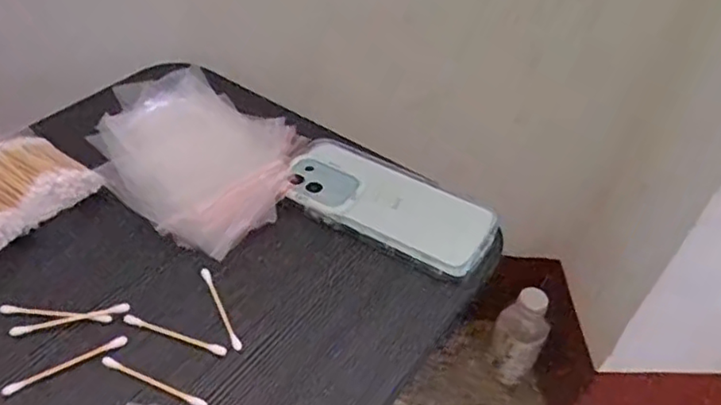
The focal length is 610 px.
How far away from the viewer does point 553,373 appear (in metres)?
0.859

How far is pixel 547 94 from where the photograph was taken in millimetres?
661

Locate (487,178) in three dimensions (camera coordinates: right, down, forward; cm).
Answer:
(16.5, -3.1, 79.3)

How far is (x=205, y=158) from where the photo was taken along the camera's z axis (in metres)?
0.475

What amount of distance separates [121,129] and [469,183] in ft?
1.556

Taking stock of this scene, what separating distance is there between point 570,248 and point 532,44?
30.7cm

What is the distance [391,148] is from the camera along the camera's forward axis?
2.689 ft

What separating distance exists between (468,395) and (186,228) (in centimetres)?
60.9

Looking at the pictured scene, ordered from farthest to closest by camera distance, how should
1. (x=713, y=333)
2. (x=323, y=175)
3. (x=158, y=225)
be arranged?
(x=713, y=333) → (x=323, y=175) → (x=158, y=225)

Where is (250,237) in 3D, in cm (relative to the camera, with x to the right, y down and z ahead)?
(-8.3, 2.7, 46.4)

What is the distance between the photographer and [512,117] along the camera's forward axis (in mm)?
705

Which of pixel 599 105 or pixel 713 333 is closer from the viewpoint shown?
pixel 599 105

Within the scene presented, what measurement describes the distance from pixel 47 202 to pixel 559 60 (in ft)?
1.610

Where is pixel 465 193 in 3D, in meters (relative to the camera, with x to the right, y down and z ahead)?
(0.142, -0.012, 0.827)

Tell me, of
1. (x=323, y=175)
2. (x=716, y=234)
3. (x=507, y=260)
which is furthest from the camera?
(x=507, y=260)

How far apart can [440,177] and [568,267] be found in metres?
0.210

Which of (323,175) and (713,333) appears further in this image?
(713,333)

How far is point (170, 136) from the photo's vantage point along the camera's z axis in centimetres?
48.2

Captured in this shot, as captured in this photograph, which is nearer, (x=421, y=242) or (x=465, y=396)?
(x=421, y=242)

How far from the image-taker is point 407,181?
48.7cm

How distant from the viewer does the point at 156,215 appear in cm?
43.4

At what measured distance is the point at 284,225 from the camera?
0.463m

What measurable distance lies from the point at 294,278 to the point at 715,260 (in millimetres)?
451
